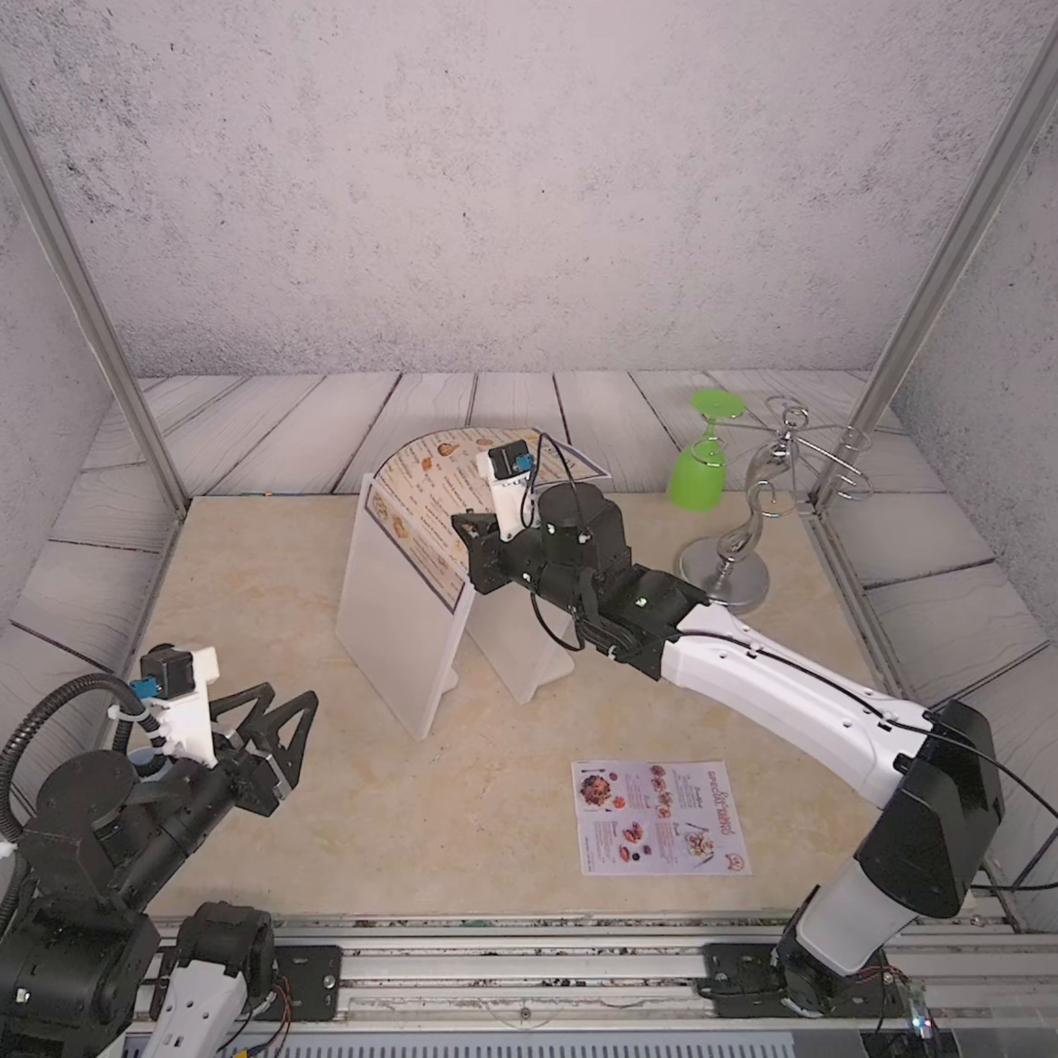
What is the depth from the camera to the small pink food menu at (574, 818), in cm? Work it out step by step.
True span ≈ 13.8 cm
Edge pixels: (569, 762), (580, 875)
Apparent span = √((580 - 569)² + (875 - 762)²) = 114 px
Focal length ≈ 680 px
Distance = focal length · true span / apparent span = 680 · 13.8 / 114 = 82.3 cm
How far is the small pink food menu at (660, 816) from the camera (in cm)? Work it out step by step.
True span ≈ 14.3 cm
Edge pixels: (658, 758), (662, 875)
Apparent span = √((662 - 658)² + (875 - 758)²) = 117 px
Distance = focal length · true span / apparent span = 680 · 14.3 / 117 = 83.1 cm
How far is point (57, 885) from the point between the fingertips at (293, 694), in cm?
22.8
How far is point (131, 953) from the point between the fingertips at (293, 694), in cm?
22.9
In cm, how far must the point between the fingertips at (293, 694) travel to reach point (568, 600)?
26.1
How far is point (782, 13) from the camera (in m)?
0.737
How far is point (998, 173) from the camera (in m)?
0.830
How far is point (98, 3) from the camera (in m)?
0.727
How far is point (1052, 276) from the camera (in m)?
0.785
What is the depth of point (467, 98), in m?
0.799
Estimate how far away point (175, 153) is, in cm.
83.8
